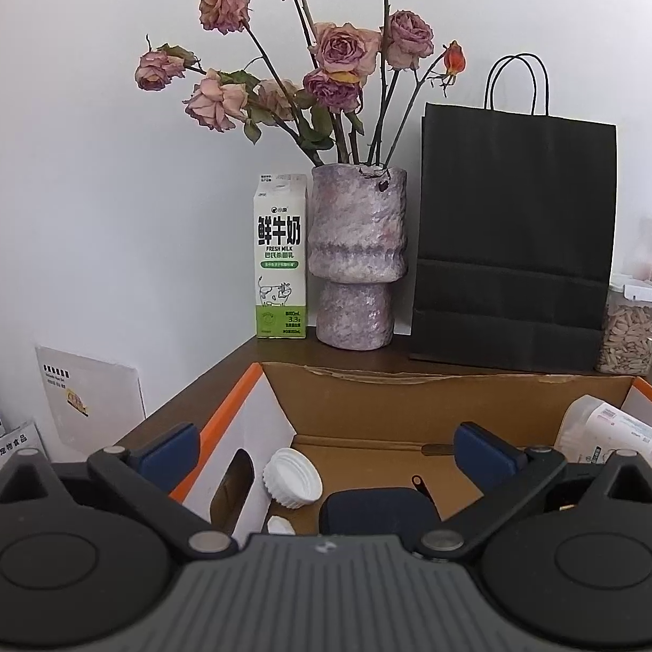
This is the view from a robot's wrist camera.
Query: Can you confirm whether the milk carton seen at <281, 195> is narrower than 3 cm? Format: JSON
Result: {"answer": false}
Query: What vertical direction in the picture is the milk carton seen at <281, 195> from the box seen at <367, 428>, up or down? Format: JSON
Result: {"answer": "up"}
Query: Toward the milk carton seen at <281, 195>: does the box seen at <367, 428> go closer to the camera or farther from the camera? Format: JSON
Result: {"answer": "farther"}
